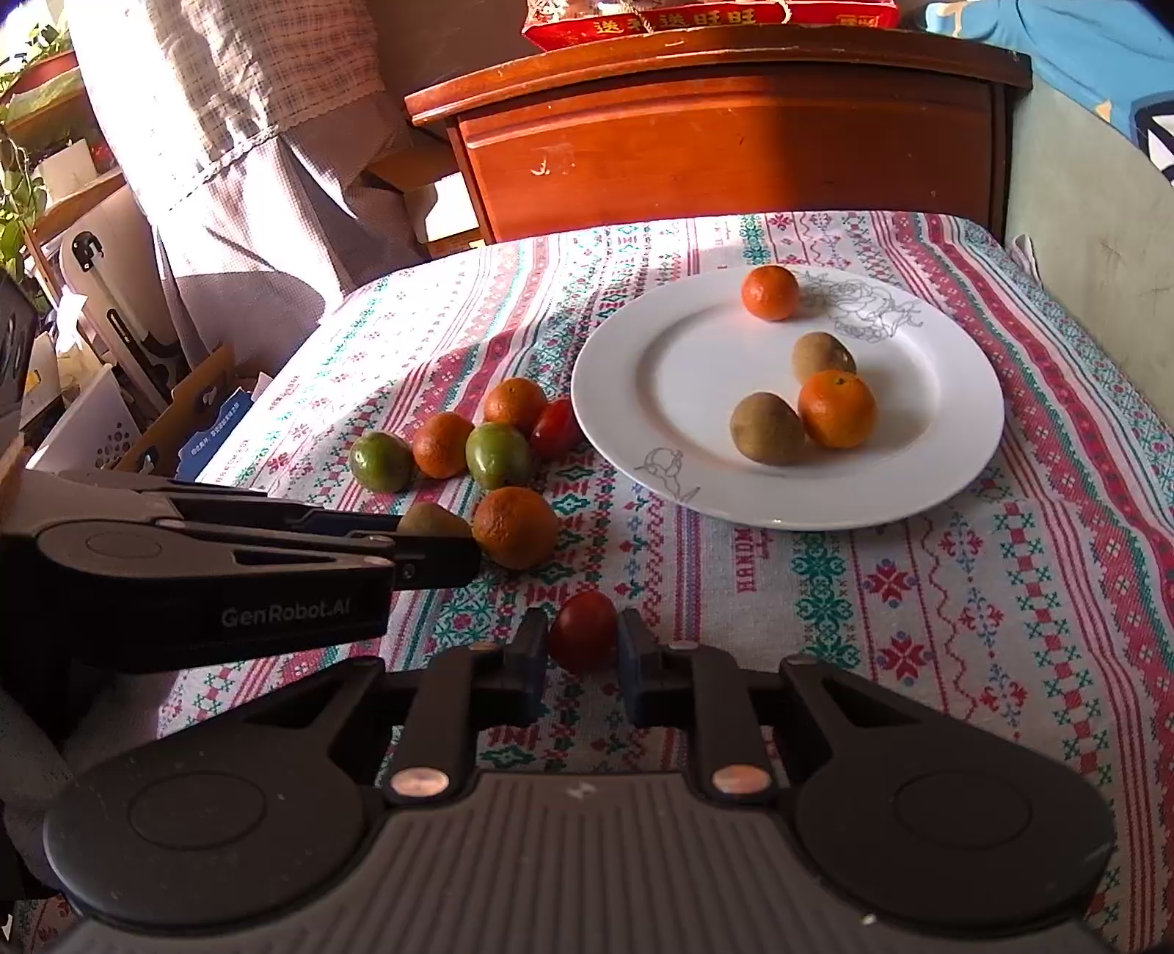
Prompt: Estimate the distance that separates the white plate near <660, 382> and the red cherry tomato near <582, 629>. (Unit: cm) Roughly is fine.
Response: Close to 15 cm.

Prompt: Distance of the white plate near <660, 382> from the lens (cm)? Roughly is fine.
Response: Roughly 26 cm from the viewpoint.

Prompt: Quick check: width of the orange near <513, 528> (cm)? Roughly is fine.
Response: Looks like 3 cm.

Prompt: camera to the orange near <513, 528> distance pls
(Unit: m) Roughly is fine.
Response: Roughly 0.19 m.

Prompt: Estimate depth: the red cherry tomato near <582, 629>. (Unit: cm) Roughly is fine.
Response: 14 cm, roughly.

